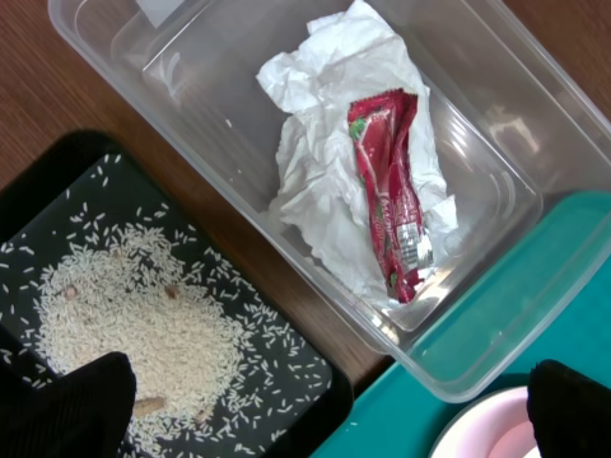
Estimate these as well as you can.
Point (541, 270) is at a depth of 30.9 centimetres.
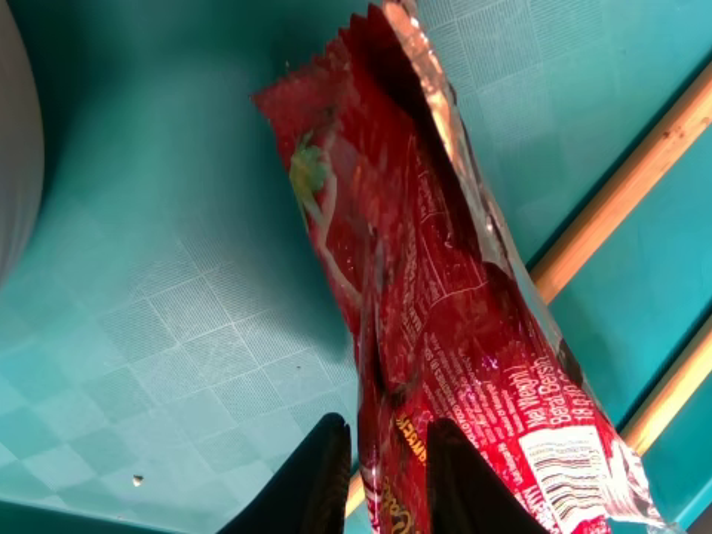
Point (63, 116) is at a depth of 8.8 centimetres.
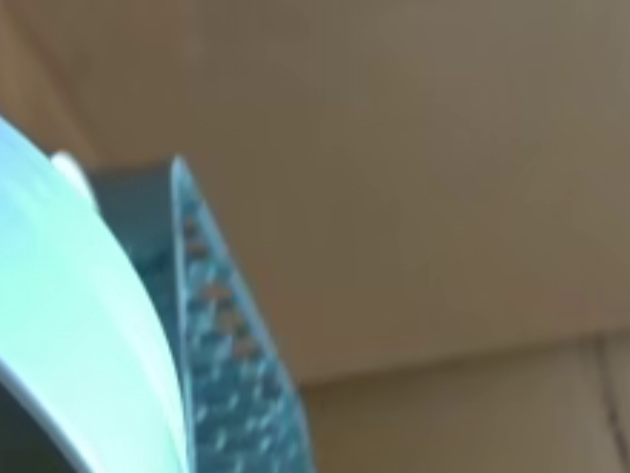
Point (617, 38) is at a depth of 77.9 centimetres.
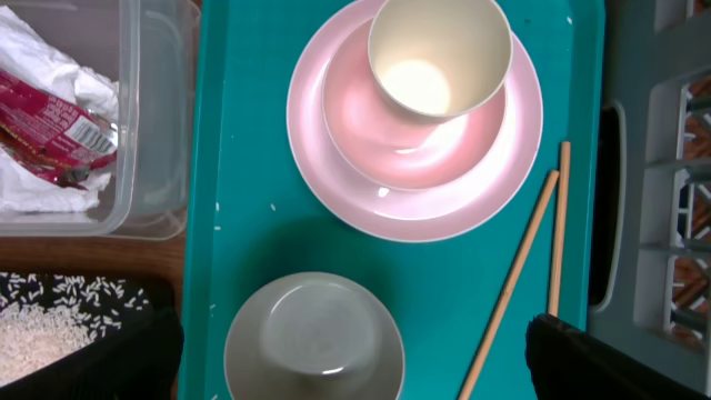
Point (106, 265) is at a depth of 28.7 centimetres.
